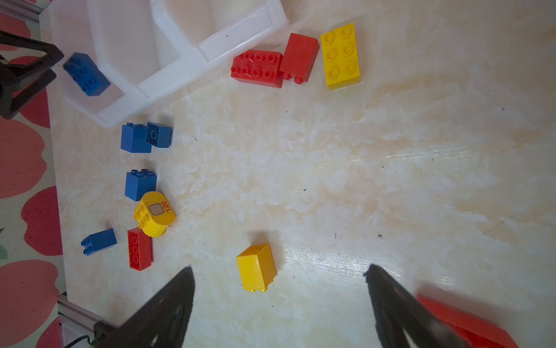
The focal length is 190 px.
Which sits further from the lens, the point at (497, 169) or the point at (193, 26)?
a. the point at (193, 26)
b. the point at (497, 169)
a
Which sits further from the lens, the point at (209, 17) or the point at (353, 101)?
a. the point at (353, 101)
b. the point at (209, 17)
b
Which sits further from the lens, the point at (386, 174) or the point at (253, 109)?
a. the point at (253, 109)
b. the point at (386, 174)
a
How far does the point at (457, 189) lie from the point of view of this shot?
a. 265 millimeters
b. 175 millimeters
b
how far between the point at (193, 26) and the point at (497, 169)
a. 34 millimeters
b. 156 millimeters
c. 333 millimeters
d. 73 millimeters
c
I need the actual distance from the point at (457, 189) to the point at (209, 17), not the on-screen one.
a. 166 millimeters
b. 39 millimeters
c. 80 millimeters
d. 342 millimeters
d
